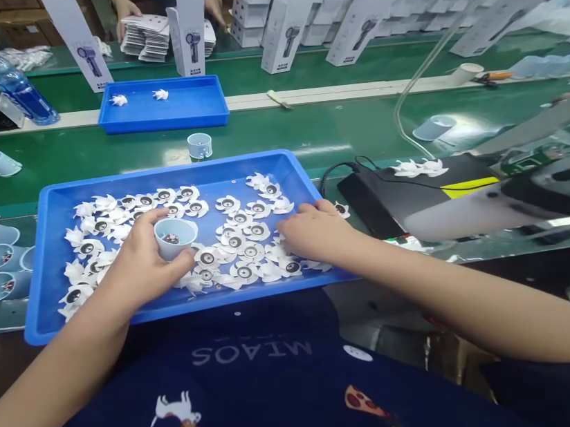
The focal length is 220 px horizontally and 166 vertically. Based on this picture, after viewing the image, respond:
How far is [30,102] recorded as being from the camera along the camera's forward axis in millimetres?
334

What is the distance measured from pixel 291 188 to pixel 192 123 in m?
0.34

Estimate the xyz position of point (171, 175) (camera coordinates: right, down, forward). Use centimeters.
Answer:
(-21.1, -9.8, 37.2)

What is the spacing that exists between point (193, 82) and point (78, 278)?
72.4 cm

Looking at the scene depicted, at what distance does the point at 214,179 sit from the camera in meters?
0.42

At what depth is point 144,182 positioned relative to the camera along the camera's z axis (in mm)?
355

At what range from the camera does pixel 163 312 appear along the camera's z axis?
24.1 cm

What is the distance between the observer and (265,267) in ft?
1.18

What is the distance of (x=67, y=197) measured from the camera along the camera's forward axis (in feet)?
0.97

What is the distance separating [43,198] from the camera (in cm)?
24.4

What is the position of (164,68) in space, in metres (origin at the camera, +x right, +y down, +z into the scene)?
(-0.507, -0.850, 0.815)

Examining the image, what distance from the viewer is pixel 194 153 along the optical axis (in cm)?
44.9

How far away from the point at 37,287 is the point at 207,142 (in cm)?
44.2

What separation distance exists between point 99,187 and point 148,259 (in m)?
0.28

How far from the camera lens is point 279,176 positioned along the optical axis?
1.479 feet

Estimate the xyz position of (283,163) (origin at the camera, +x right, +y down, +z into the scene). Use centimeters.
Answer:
(-0.5, -12.6, 42.9)
